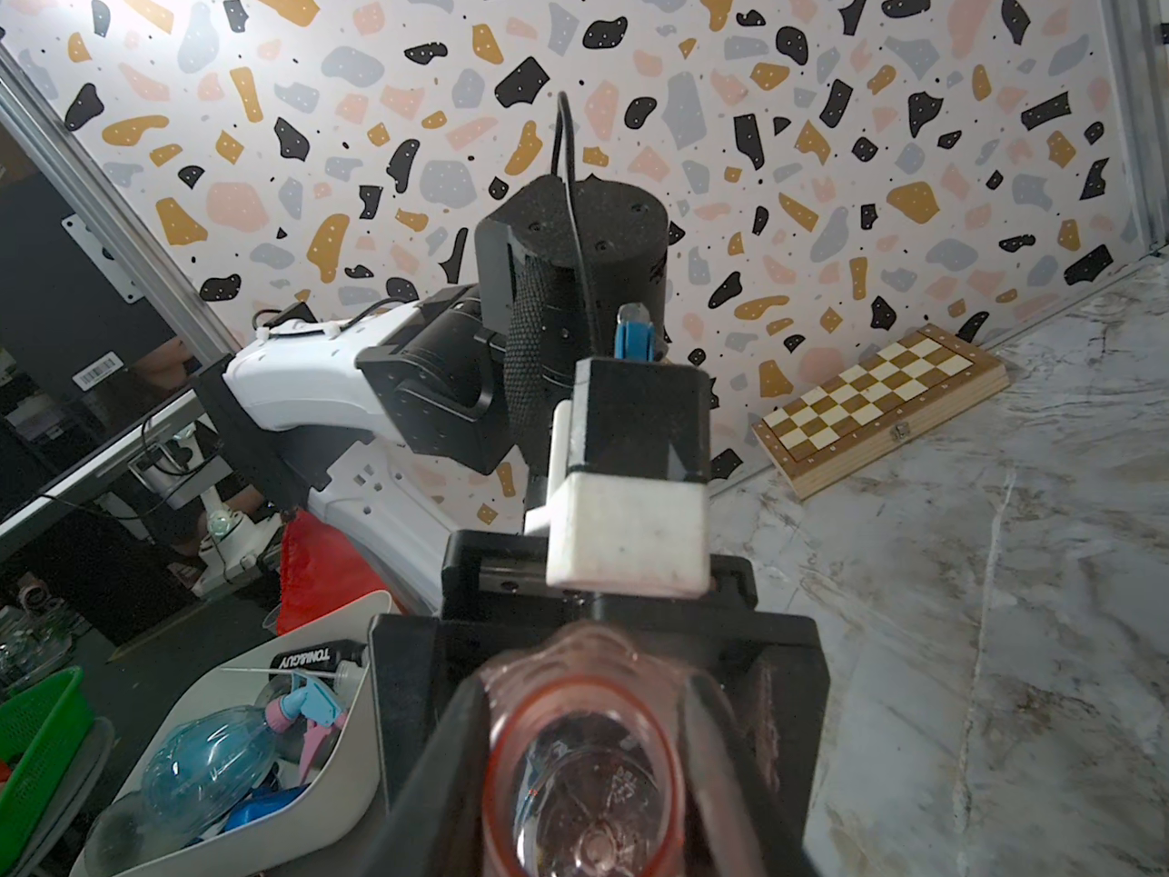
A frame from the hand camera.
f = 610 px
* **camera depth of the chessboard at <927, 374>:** 66 centimetres
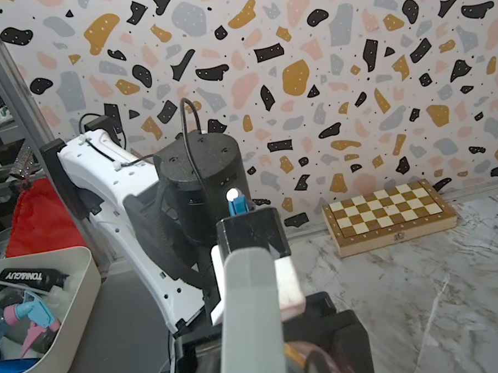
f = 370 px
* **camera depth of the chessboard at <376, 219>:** 76 centimetres
